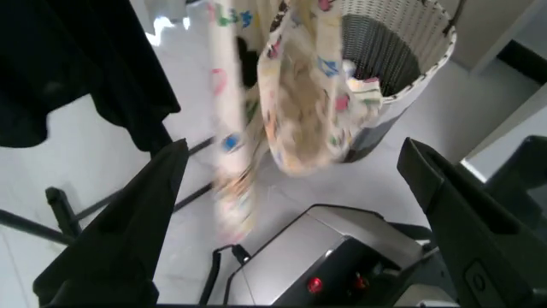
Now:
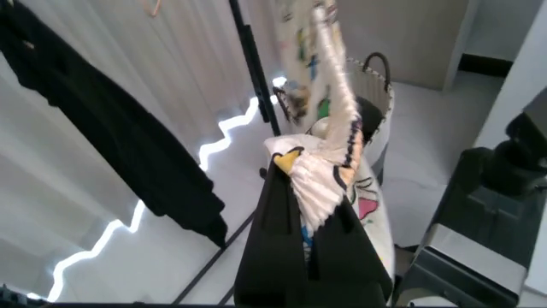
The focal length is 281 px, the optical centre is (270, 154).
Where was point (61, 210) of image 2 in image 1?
out of view
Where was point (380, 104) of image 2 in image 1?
[426, 51]
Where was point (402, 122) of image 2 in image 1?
hidden
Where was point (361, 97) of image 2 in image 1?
[401, 38]
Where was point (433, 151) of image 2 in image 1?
[439, 131]
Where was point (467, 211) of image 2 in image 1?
[524, 211]
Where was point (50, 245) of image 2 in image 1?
out of view
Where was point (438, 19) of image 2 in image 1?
out of view
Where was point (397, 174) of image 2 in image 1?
[394, 143]
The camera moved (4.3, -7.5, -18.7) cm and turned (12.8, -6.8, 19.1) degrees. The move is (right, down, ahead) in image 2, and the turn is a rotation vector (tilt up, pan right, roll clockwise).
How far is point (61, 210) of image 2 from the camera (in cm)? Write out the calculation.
Same point in image 1: out of view, so can't triangulate
Depth ~ 115.8 cm
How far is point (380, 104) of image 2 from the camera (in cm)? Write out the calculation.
Same point in image 1: (426, 51)
Lens distortion: small
Without the rotation = (426, 51) rotated by (-12.8, 6.8, -19.1) degrees = (425, 63)
Parallax in x = 425 - 380 = 45 px
Pixels from centre = 425 - 270 = 155 px
Depth = (focal length * move right - pixels from centre * move ahead) / parallax = (281 * 4.3 - 155 * (-18.7)) / 45 = (1208.3 - (-2898.5)) / 45 = 4106.8 / 45 = 91.3 cm
